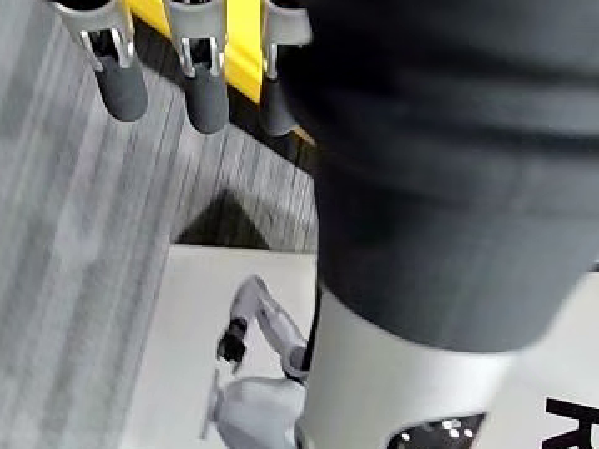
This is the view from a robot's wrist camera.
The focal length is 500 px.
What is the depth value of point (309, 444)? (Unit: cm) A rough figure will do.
It's 11 cm away.
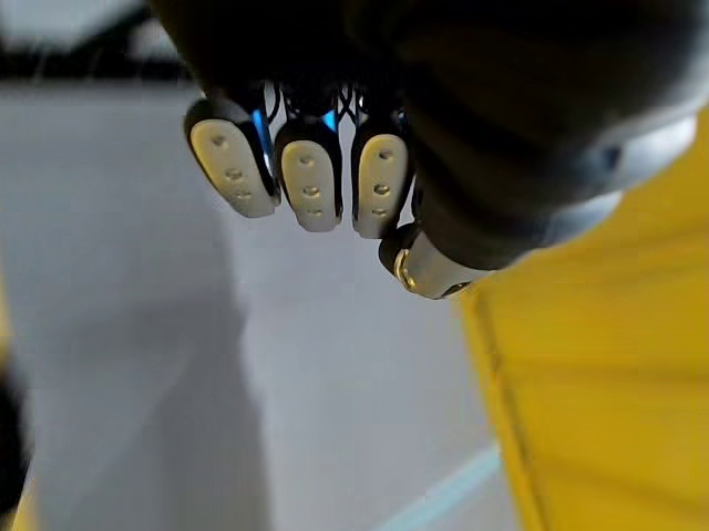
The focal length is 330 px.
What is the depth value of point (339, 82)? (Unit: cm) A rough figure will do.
It's 8 cm away.
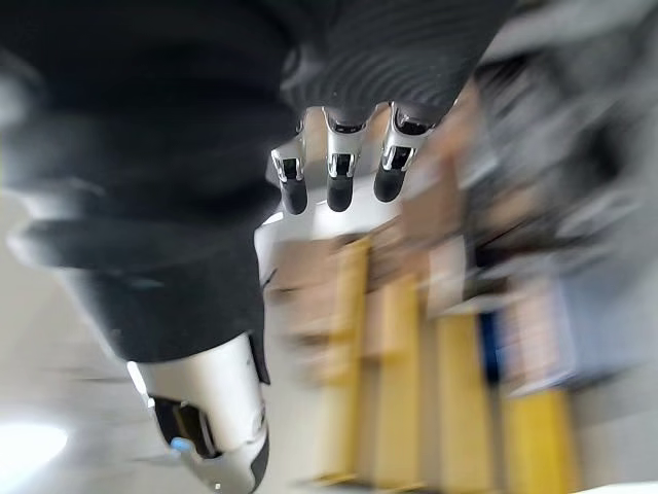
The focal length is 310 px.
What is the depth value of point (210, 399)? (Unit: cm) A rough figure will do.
It's 13 cm away.
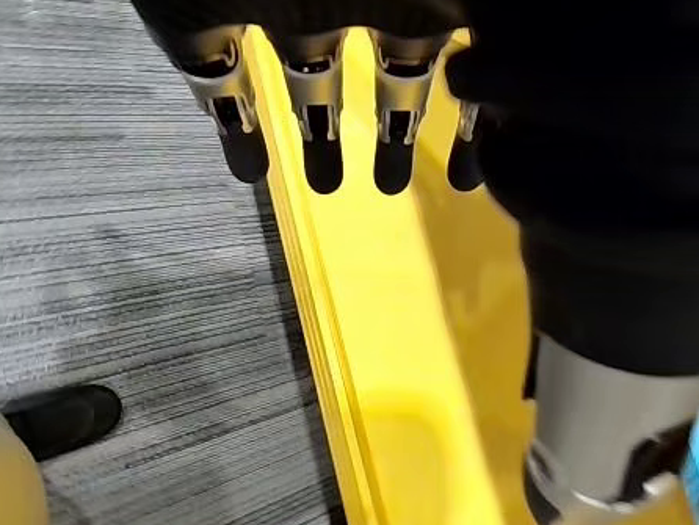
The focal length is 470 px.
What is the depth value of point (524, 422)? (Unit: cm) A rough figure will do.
It's 49 cm away.
